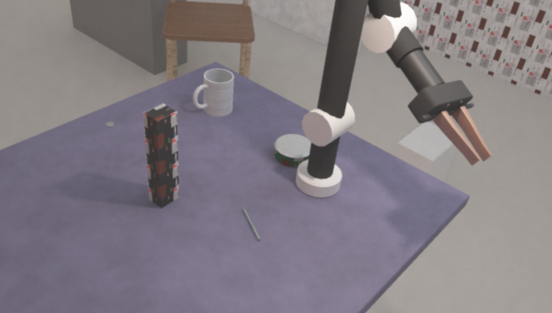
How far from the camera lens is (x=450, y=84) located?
0.887 metres

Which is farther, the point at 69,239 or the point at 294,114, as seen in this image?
the point at 294,114

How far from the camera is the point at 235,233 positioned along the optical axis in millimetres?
995

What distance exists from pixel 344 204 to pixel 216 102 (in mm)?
398

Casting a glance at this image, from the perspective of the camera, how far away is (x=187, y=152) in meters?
1.176

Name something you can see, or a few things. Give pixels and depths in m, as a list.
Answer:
- box (162, 154): 0.960 m
- can (291, 150): 1.155 m
- mug (216, 93): 1.257 m

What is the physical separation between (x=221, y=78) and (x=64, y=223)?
51.4 cm

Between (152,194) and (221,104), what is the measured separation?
0.332 meters

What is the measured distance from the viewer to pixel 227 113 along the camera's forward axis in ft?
4.271

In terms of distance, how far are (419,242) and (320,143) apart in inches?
10.32

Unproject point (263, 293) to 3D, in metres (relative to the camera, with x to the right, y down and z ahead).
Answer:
(-0.020, 0.224, 0.892)

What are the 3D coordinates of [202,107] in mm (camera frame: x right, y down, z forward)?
(-171, -115, 1279)

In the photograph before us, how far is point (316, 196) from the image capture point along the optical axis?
42.89 inches

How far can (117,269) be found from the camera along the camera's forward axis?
0.905 m

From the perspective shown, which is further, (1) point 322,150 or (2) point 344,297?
(1) point 322,150

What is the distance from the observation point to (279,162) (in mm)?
1166

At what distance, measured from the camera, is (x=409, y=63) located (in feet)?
2.969

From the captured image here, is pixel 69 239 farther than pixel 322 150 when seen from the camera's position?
No
